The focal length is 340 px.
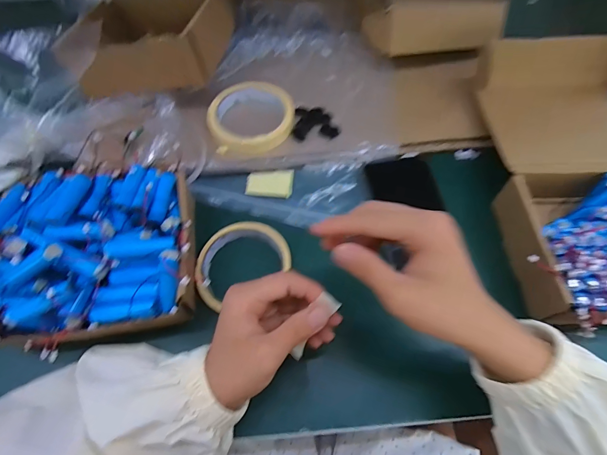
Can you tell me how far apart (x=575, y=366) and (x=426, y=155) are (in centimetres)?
26.1

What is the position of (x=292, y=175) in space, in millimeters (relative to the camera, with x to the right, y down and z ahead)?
(-13, -59, 393)

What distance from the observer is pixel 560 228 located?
0.311 m

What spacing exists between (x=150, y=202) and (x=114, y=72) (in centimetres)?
15.2

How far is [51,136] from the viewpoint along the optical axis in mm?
322

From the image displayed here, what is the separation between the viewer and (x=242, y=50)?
44.5cm

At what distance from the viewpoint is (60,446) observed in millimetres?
231

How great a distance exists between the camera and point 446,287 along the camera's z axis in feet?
0.679

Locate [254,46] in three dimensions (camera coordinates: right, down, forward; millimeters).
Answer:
(-65, -240, 455)

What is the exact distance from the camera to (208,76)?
0.382 metres

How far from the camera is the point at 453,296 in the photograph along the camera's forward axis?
20.6 centimetres

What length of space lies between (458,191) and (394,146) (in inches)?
3.73

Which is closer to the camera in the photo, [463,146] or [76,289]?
[76,289]

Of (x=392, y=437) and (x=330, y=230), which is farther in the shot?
(x=392, y=437)

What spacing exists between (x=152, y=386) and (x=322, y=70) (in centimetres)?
39.0

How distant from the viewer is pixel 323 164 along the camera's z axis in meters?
0.399

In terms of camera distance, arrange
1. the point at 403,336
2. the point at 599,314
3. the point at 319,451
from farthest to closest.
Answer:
the point at 319,451
the point at 403,336
the point at 599,314

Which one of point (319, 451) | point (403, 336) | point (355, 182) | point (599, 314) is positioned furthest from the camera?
point (319, 451)

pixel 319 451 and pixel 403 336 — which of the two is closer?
pixel 403 336

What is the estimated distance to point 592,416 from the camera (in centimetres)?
19.9

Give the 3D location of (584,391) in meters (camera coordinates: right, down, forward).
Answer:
(0.167, 0.098, 0.204)

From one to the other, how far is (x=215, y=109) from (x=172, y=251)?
0.647ft

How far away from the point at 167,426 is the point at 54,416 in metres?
0.093
